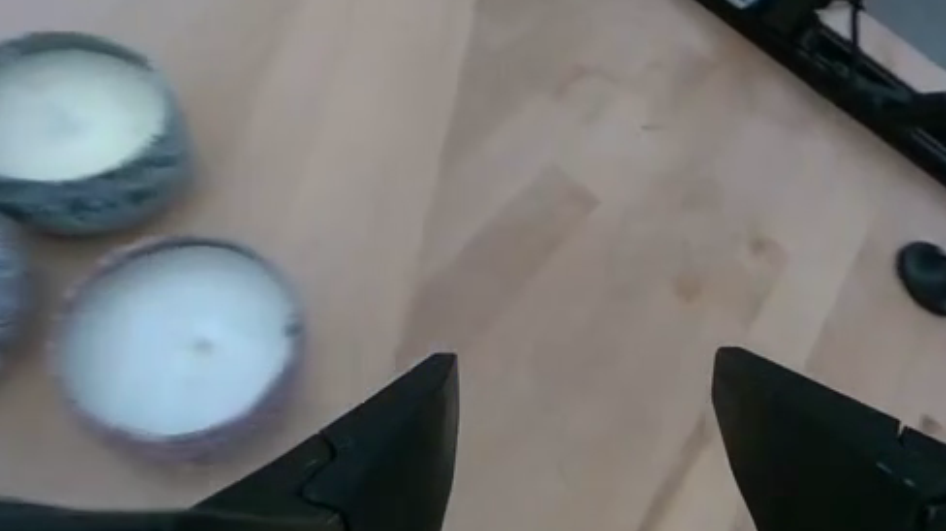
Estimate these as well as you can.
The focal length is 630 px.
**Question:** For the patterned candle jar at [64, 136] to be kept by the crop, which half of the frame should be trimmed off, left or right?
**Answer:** right

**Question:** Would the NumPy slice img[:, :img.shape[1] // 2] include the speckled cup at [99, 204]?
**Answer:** yes

